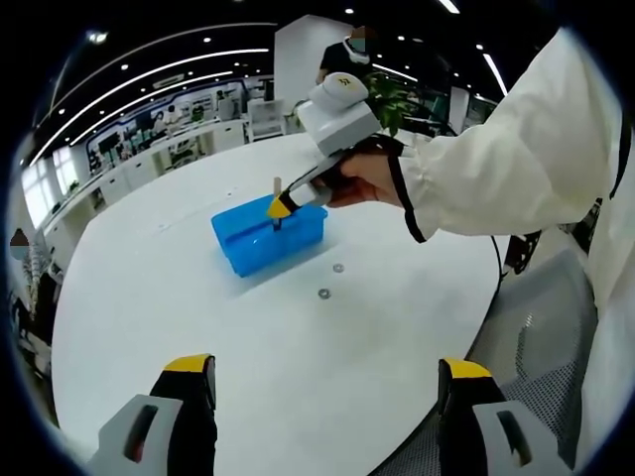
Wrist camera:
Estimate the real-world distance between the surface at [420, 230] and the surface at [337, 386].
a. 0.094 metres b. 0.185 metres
b
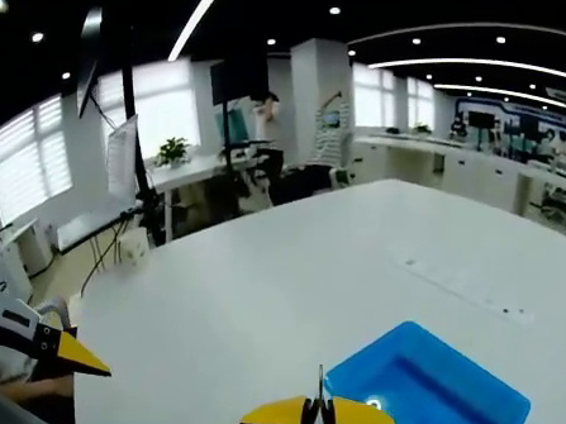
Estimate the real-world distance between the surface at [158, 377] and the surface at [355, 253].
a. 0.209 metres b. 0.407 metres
b
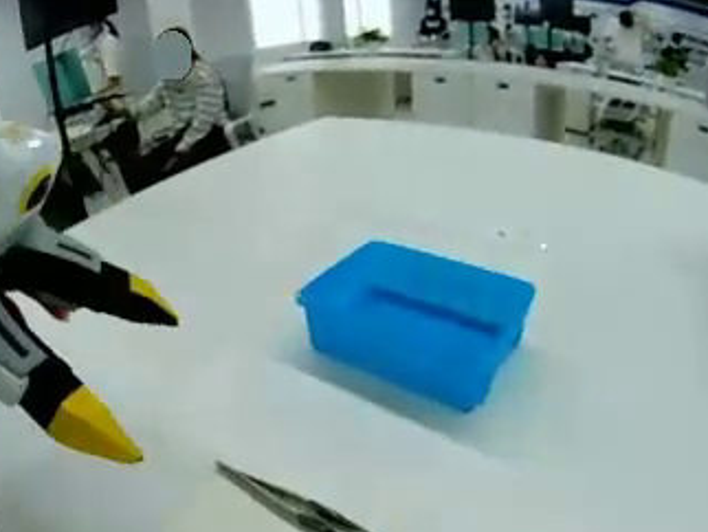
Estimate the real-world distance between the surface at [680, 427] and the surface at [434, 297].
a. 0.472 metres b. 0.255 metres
b
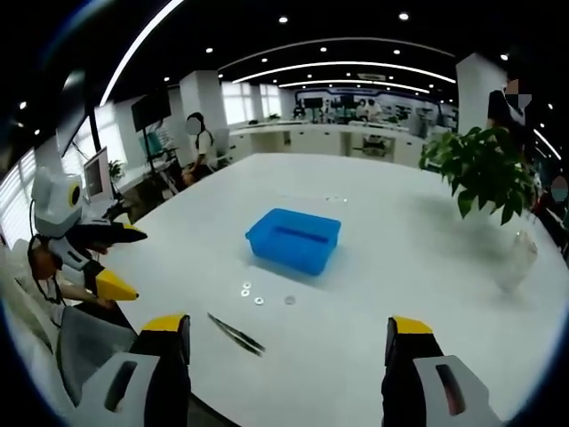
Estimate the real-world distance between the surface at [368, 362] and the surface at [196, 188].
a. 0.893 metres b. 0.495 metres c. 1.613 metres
a
